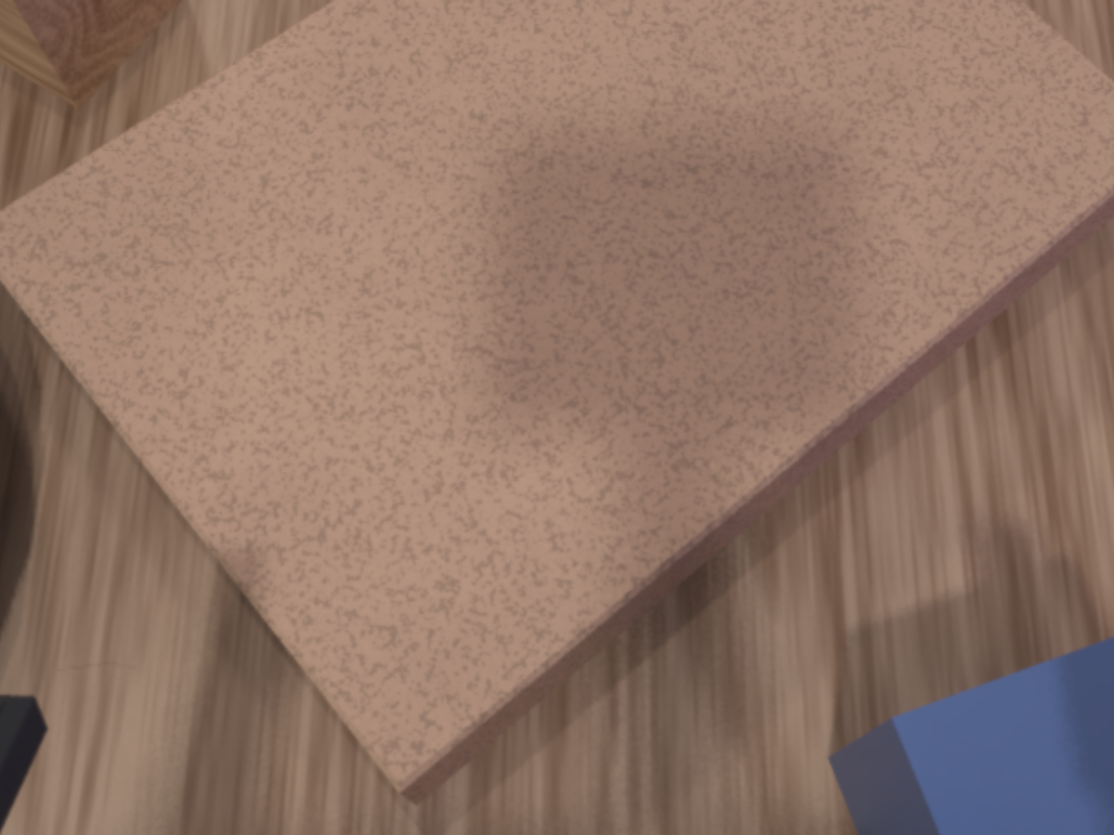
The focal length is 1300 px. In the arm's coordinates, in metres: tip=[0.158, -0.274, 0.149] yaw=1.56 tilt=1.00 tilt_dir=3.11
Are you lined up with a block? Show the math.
Block: at (1051, 773)
Where the gripper would land if lowered vertically: (601, 798)
Offset right in the picture: about 0.048 m
Offset up in the picture: about 0.001 m
Picture right, in the arm's axes = (cos(yaw), sin(yaw)) = (cos(1.56), sin(1.56)) = (0.011, 1.000)
Picture up, in the arm's axes = (-sin(yaw), cos(yaw)) = (-1.000, 0.011)
Move = offset right * picture right + offset up * picture up = 0.048 * (0.011, 1.000) + 0.001 * (-1.000, 0.011) = (0.000, 0.048) m
New position = tip + move = (0.158, -0.274) + (0.000, 0.048) = (0.158, -0.226) m
Length of the move = sqrt(0.000^2 + 0.048^2) = 0.048 m
Lined up (within 0.02 m)? 0.048 >= 0.02, so no
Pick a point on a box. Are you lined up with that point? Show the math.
Box: at (546, 303)
Where the gripper would land if lowered vertically: (601, 798)
Offset right in the picture: about -0.009 m
Offset up in the picture: about 0.064 m
Picture right, in the arm's axes = (cos(yaw), sin(yaw)) = (cos(1.56), sin(1.56)) = (0.011, 1.000)
Picture up, in the arm's axes = (-sin(yaw), cos(yaw)) = (-1.000, 0.011)
Move = offset right * picture right + offset up * picture up = -0.009 * (0.011, 1.000) + 0.064 * (-1.000, 0.011) = (-0.064, -0.008) m
New position = tip + move = (0.158, -0.274) + (-0.064, -0.008) = (0.094, -0.282) m
Length of the move = sqrt((-0.064)^2 + (-0.008)^2) = 0.064 m
Lined up (within 0.02 m)? 0.064 >= 0.02, so no
